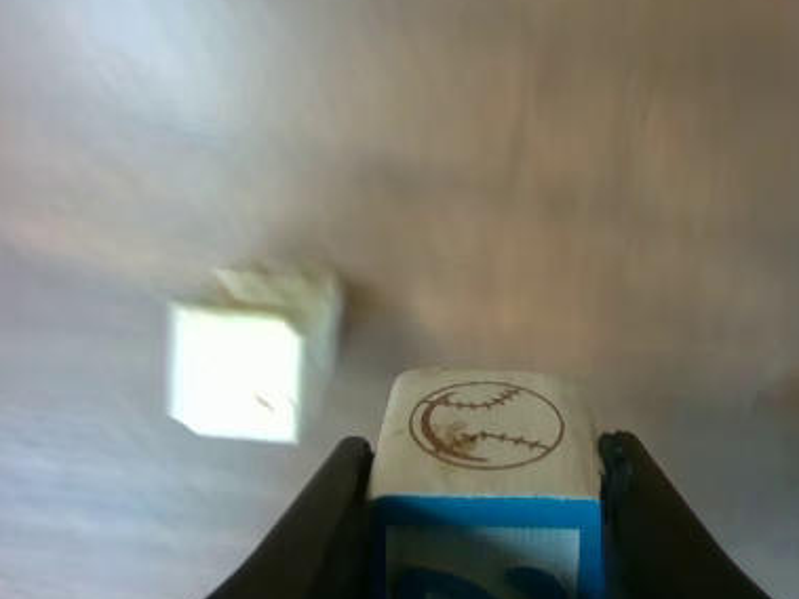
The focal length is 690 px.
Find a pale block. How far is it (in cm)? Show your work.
Position in the image: (483, 475)
Edge pixels: (369, 488), (599, 488)
Size in the image = 599 - 369 = 230 px
Physical size ~ 2.7 cm
Distance = focal length * physical size / size in the image = 690 * 2.7 / 230 = 8.1 cm
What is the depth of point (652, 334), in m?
0.23
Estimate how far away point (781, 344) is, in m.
0.23
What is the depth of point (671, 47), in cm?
21.9
